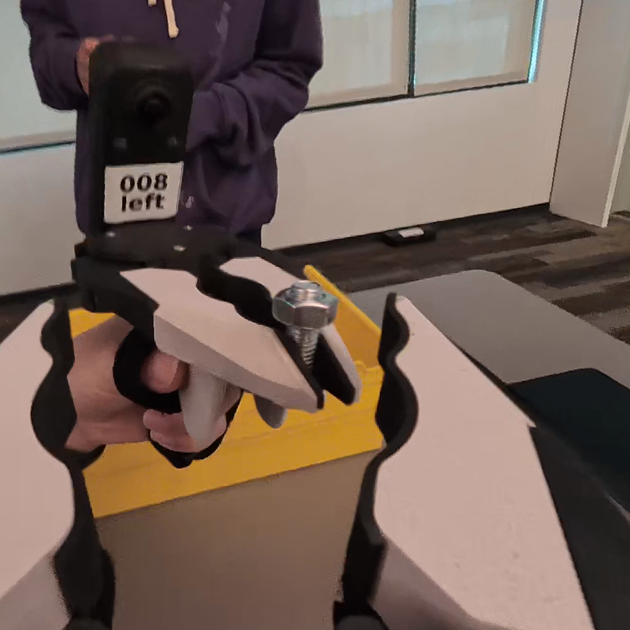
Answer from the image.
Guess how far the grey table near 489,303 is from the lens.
73.4 centimeters
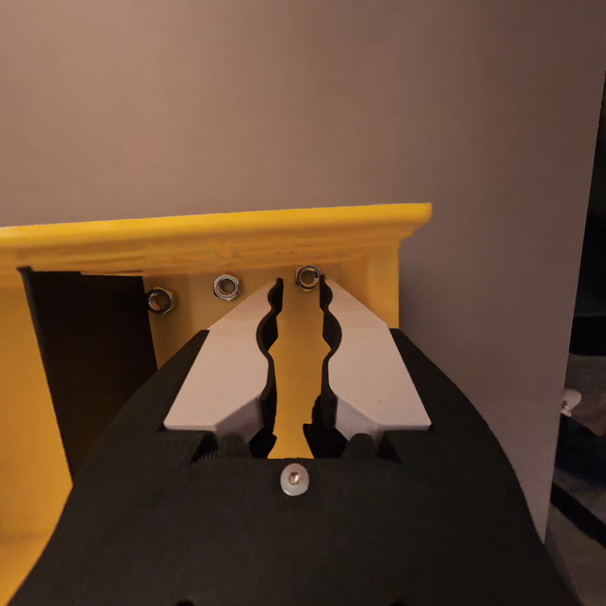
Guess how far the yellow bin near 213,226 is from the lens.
7.0 centimeters
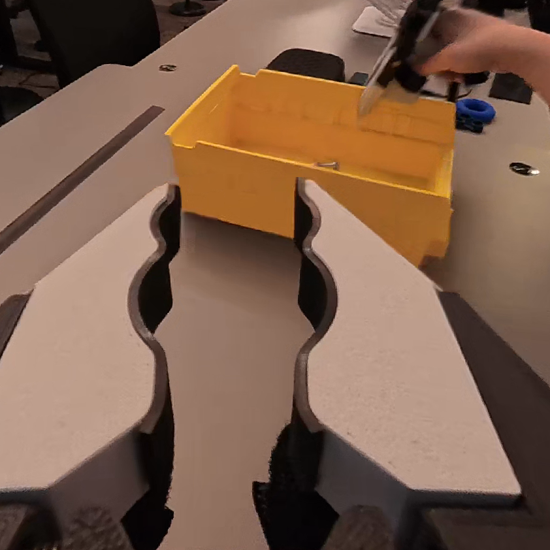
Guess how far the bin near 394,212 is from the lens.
50.1 centimeters
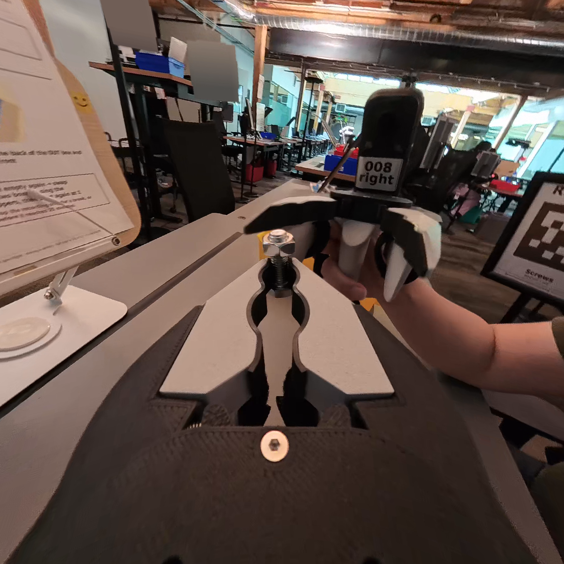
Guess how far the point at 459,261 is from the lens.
273.9 centimeters
